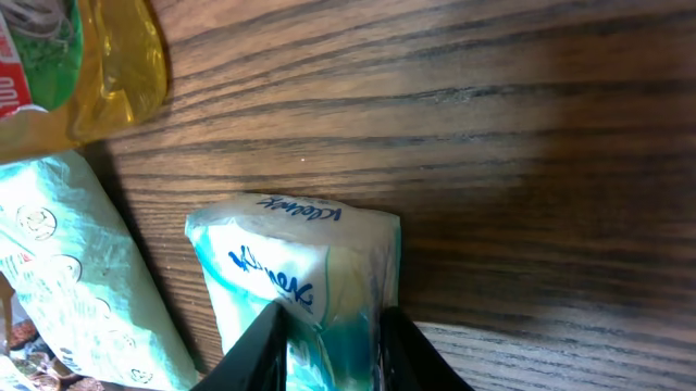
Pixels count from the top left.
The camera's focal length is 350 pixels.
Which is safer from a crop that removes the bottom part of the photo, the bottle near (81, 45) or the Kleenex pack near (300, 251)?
the bottle

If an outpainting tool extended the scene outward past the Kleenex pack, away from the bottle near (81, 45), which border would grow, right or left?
right

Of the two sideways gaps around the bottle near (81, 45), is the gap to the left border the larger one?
no

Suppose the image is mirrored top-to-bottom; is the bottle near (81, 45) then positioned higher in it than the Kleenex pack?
no

